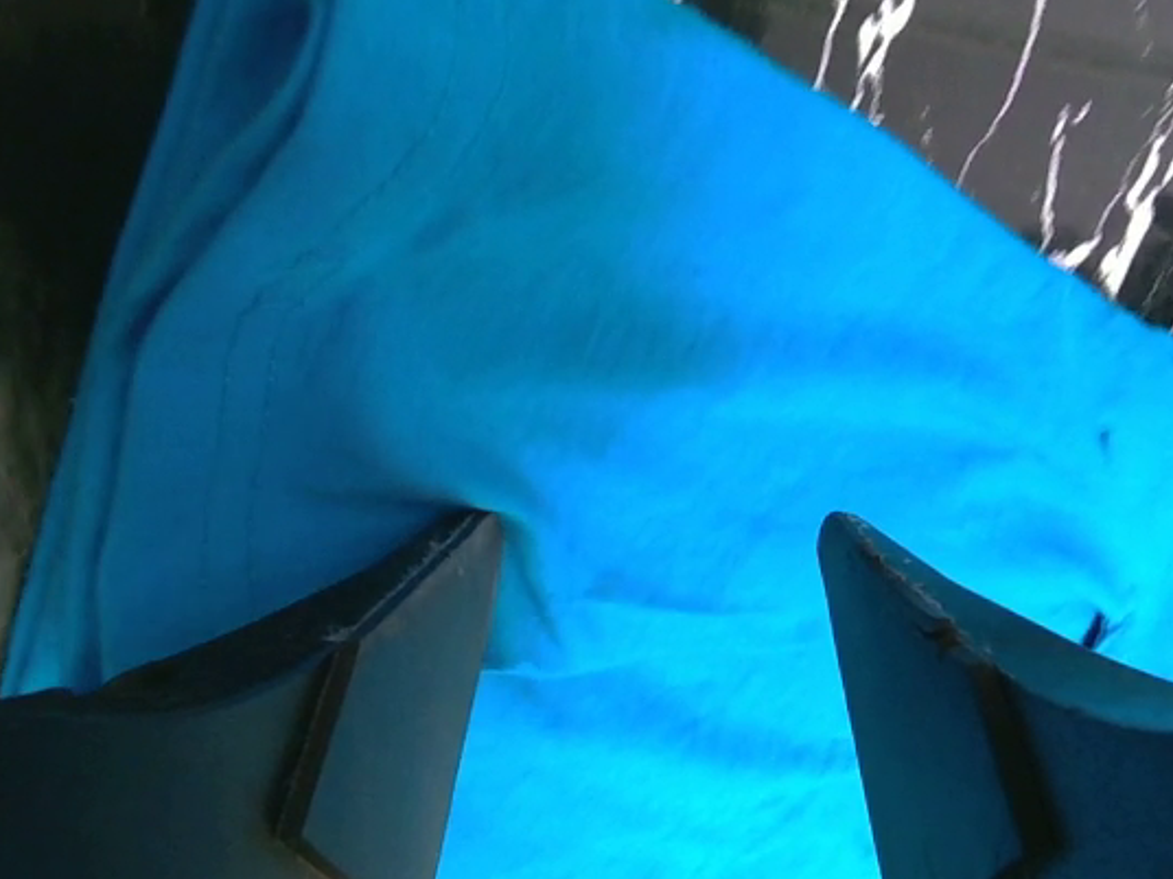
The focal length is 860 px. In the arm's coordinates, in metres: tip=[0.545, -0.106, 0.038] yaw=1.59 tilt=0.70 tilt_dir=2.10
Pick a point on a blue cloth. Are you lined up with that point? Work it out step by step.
Blue cloth: pixel (491, 232)
Going straight down, the gripper lands at: (602, 477)
Error right in the picture ≈ -0.017 m
Error up in the picture ≈ 0.050 m
Picture right, in the arm's axes = (cos(yaw), sin(yaw)) = (cos(1.59), sin(1.59)) = (-0.019, 1.000)
Picture up, in the arm's axes = (-sin(yaw), cos(yaw)) = (-1.000, -0.019)
Move = error right × picture right + error up × picture up = -0.017 × (-0.019, 1.000) + 0.050 × (-1.000, -0.019) = (-0.050, -0.018) m
Goal = tip + move = (0.545, -0.106) + (-0.050, -0.018) = (0.495, -0.124) m
Length of the move = √((-0.050)² + (-0.018)²) = 0.053 m
Lined up (within 0.02 m)? 0.053 ≥ 0.02, so no
